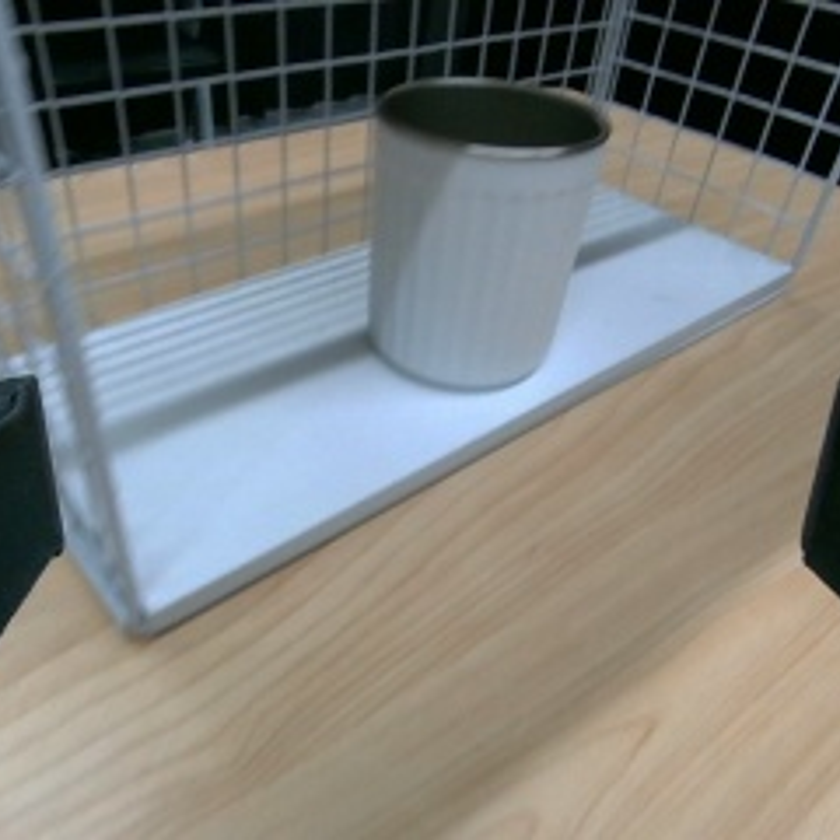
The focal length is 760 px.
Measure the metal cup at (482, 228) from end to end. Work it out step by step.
Physical span ≈ 13.3 cm
Edges: (468, 391), (496, 81)
Span in pixels = √((496 − 468)² + (391 − 81)²) = 311 px
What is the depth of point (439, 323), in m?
0.287
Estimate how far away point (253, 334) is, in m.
0.338
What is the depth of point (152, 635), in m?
0.234
